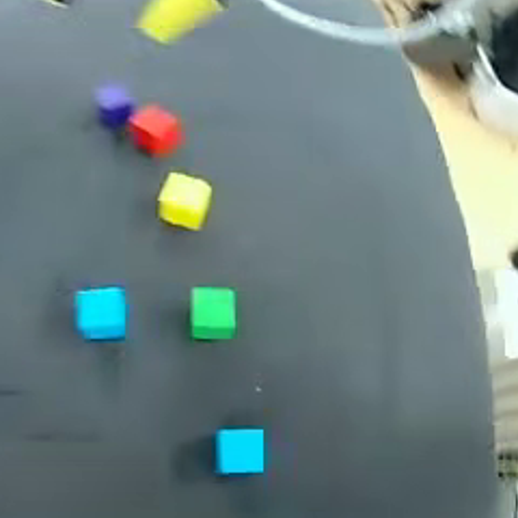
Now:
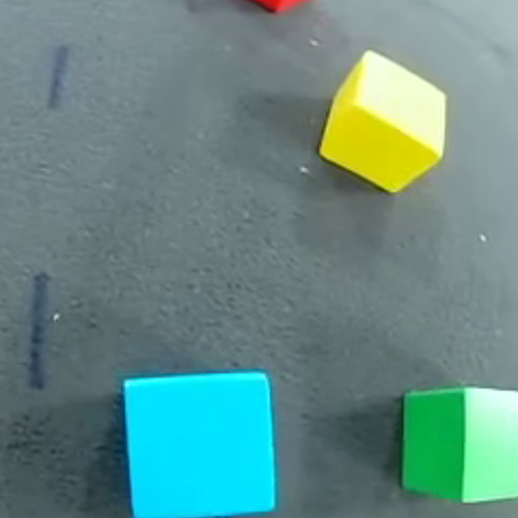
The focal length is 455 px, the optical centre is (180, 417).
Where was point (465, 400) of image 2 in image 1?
[195, 295]
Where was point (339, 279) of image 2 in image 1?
[167, 266]
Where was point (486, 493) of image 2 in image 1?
[208, 326]
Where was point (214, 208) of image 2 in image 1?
[121, 247]
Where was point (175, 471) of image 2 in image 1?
[93, 317]
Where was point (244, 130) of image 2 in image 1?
[135, 216]
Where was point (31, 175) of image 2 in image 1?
[59, 240]
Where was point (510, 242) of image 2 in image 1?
[267, 238]
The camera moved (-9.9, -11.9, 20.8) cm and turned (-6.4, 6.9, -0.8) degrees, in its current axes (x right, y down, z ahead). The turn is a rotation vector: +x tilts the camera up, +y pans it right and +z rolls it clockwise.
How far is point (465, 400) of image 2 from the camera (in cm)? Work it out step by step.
In image 1: (195, 295)
Lens distortion: too large to triangulate
Estimated depth ≈ 10.0 cm
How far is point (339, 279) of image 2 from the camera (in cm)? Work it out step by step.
In image 1: (167, 266)
Lens distortion: too large to triangulate
Estimated depth ≈ 12.7 cm
